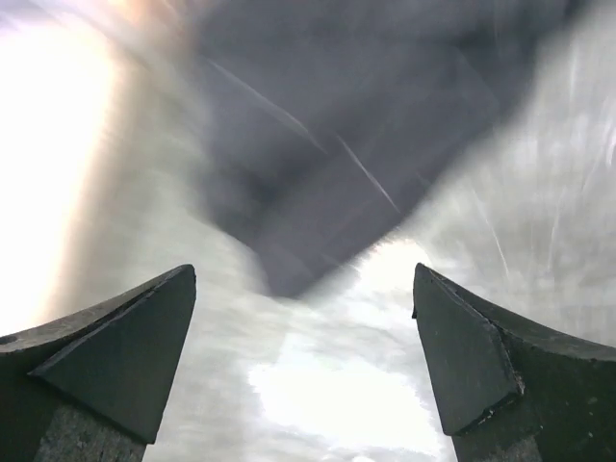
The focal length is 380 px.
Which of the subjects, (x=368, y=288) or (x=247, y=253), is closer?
(x=368, y=288)

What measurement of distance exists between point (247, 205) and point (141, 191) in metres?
0.183

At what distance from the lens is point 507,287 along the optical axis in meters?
0.263

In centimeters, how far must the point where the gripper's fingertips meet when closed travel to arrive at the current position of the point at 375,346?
17.5

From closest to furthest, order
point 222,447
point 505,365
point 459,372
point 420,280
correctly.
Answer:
point 505,365 → point 459,372 → point 420,280 → point 222,447

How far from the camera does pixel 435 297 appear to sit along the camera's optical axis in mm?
121

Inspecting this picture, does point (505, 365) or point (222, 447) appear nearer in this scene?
point (505, 365)

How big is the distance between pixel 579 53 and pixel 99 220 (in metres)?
0.487

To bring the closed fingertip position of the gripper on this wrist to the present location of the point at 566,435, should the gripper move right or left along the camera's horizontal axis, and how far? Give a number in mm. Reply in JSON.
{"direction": "right", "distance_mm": 46}

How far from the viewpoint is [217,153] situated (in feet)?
1.139

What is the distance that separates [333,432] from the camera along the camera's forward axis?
29.7 cm

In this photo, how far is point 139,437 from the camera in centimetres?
10.4

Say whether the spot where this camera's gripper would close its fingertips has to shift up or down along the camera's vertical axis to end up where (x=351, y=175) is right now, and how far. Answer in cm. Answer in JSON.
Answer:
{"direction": "up", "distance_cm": 6.2}

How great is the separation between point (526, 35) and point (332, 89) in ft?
0.479

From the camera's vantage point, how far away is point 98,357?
0.084m

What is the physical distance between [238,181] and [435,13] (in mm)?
207

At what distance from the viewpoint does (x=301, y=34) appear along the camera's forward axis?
0.963 feet

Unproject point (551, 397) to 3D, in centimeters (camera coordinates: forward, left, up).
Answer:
(6.1, -3.9, -2.8)

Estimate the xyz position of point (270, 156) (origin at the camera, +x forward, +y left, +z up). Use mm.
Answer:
(326, 39, 62)

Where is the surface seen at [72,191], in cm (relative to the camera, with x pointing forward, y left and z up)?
(44.5, 28.9, 4.5)

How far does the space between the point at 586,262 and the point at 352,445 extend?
0.692 ft

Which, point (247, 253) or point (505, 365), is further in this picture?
point (247, 253)

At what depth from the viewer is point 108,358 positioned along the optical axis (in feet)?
0.290

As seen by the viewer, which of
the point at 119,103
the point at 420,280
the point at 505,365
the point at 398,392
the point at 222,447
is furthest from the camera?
the point at 119,103

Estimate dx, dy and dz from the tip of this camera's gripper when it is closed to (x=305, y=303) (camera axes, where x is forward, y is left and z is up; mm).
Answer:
(191, 4, -49)

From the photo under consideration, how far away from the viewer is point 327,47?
0.292m

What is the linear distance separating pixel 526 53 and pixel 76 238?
1.568ft
